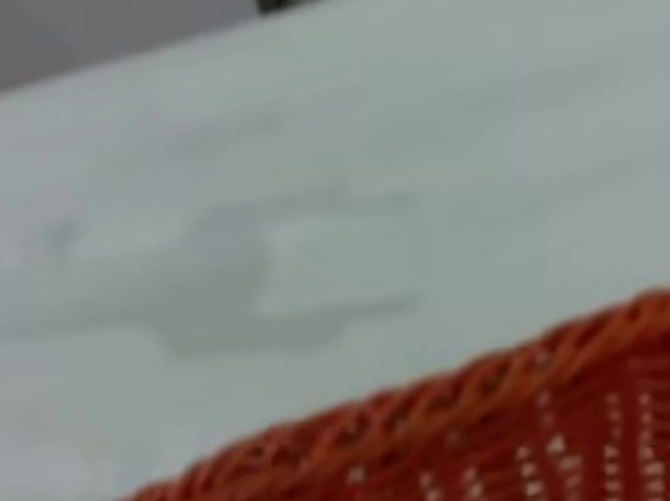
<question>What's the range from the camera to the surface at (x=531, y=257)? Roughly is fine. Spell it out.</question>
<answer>fifty-two centimetres</answer>
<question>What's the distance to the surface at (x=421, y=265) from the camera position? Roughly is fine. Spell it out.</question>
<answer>fifty-three centimetres</answer>
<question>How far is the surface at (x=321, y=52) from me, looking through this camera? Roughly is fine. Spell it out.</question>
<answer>sixty-seven centimetres</answer>
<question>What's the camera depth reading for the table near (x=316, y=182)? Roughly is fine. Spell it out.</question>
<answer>fifty-nine centimetres</answer>
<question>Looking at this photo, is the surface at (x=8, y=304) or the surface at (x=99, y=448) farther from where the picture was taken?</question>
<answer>the surface at (x=8, y=304)</answer>
